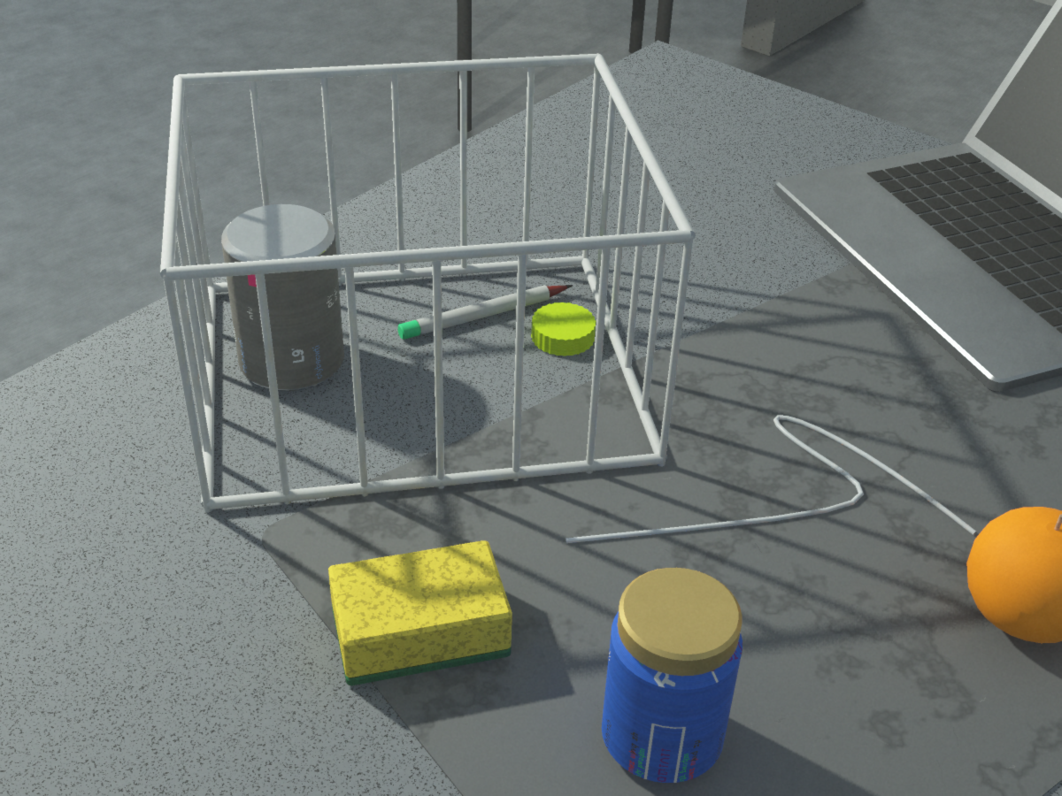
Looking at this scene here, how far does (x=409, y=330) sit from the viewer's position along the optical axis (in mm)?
948

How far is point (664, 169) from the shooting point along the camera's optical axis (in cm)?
116.7

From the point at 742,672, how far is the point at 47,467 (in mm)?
456

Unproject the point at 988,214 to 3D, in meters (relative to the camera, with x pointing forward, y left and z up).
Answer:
(1.093, -0.384, 0.154)

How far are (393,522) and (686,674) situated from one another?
258 mm

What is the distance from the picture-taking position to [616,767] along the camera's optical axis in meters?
0.672

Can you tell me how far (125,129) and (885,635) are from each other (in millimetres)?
2188

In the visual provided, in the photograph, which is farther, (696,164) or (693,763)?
(696,164)

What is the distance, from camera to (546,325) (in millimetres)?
948

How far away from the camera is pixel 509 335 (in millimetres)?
964

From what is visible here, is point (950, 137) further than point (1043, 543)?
Yes

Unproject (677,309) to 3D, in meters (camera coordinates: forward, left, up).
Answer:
(0.777, -0.087, 0.052)

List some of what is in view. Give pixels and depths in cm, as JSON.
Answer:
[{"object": "marker", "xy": [478, 310], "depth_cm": 96.9}]

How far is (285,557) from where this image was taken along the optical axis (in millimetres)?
781

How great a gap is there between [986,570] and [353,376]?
0.375 meters

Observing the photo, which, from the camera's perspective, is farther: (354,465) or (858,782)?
(354,465)

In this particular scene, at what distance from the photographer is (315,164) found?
2.489m

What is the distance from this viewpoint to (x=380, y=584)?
0.718 m
